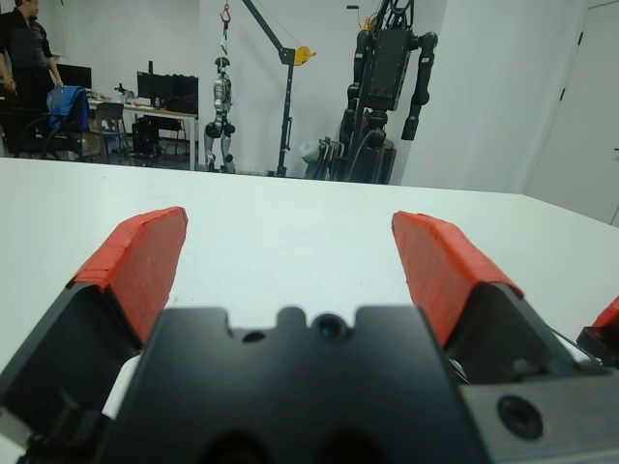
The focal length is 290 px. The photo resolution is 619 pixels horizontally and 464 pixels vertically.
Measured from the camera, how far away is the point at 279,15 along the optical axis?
2.105 metres

